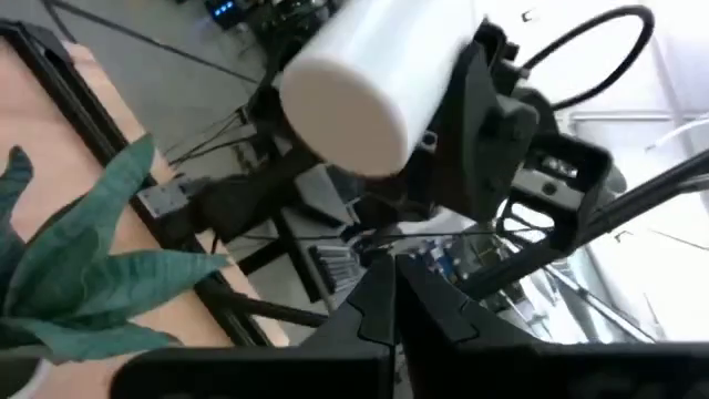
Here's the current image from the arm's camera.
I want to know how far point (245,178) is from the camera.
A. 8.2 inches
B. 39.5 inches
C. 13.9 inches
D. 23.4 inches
D
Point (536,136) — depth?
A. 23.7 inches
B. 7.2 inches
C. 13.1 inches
B
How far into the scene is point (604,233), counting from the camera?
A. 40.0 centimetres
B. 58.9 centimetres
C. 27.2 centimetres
B
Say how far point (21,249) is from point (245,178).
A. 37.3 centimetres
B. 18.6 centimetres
A
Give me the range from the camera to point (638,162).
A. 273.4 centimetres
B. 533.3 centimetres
A
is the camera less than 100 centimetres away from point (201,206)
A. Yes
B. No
A
